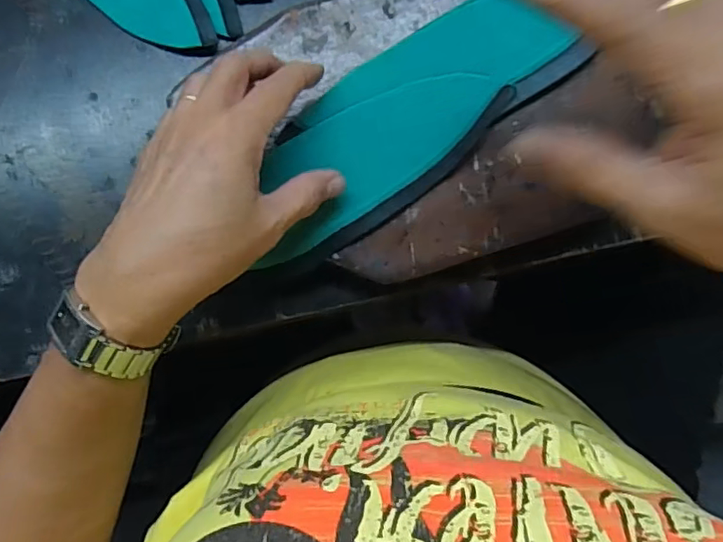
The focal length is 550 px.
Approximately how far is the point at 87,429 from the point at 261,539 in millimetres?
100

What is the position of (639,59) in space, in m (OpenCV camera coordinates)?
(0.094, -0.075, 0.209)

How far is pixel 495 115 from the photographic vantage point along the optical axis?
1.080ft

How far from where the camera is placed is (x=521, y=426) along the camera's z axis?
290mm

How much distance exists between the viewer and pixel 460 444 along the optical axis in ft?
0.879

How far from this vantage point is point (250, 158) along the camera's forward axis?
0.244 metres

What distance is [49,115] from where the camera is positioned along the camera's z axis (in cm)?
32.4

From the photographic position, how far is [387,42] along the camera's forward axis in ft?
1.091

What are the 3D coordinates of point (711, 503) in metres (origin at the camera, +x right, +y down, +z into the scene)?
(0.321, 0.217, 0.600)

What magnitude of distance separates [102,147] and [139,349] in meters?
0.161

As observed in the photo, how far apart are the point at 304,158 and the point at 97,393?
6.54 inches

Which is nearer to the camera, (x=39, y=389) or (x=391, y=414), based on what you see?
(x=39, y=389)

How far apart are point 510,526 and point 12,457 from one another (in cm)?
22.4

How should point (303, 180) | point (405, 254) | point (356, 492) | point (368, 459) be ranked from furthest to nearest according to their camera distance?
point (405, 254), point (303, 180), point (368, 459), point (356, 492)

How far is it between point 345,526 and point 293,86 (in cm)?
19.8

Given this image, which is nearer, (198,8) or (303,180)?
(303,180)

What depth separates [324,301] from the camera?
0.339 metres

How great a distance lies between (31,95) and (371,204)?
0.762 feet

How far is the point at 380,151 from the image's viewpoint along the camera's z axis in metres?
0.320

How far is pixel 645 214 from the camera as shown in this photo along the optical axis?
0.774 ft

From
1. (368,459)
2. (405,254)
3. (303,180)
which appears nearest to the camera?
(368,459)

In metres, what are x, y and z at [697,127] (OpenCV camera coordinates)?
(0.113, -0.050, 0.212)

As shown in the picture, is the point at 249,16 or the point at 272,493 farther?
the point at 249,16
